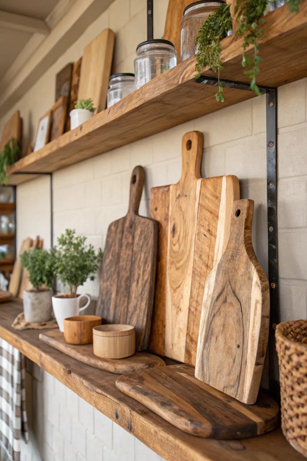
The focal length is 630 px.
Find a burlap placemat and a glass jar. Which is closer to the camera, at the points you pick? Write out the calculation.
Burlap placemat: at (33, 326), depth ~ 187.4 cm
Glass jar: at (153, 60), depth ~ 140.0 cm
Compare the depths: 140.0 < 187.4
Closer: glass jar
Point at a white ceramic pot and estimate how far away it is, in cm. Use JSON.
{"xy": [67, 307], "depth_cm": 171.3}
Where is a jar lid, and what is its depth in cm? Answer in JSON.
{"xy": [155, 42], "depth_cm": 139.7}
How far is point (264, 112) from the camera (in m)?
1.311
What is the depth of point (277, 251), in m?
1.266
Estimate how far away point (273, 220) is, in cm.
127.0
